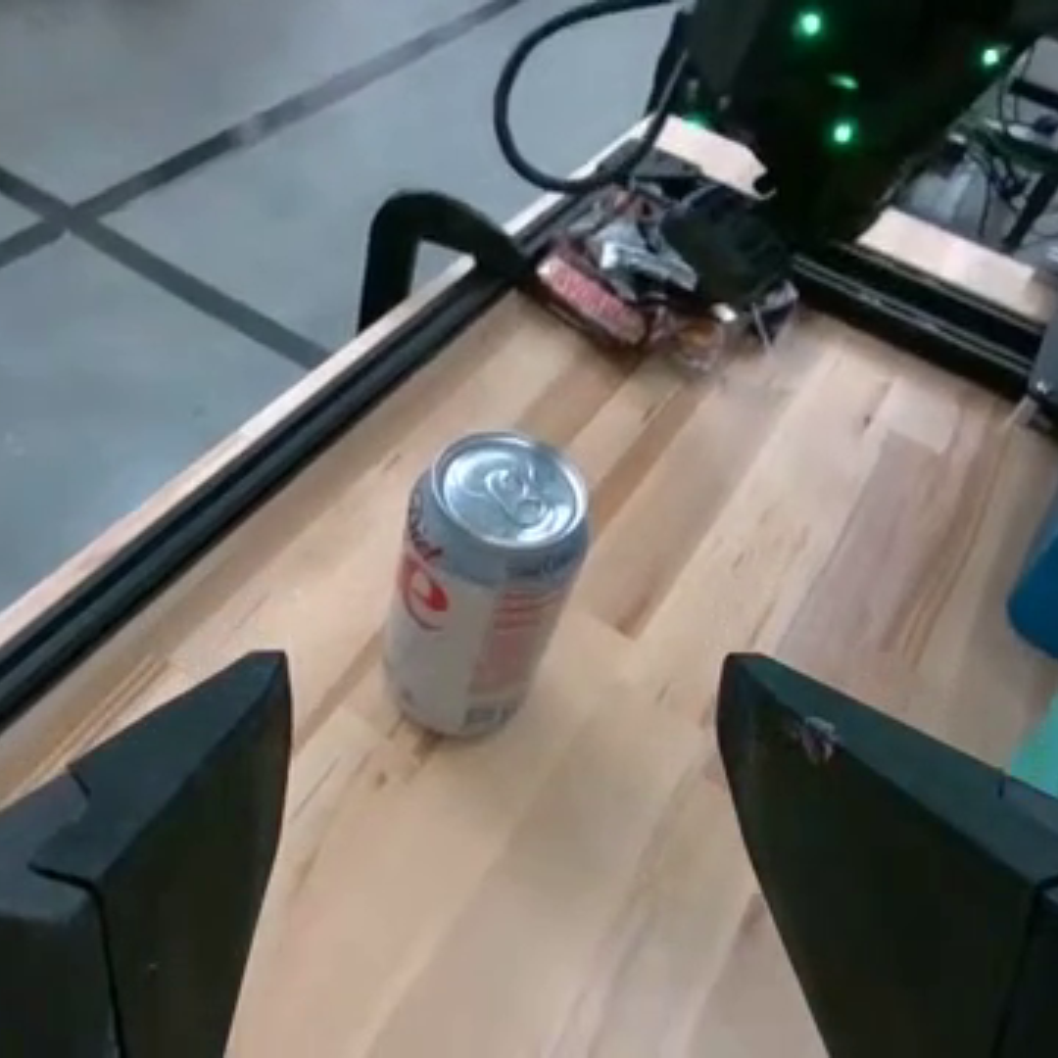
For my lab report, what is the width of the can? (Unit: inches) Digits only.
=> 2.4
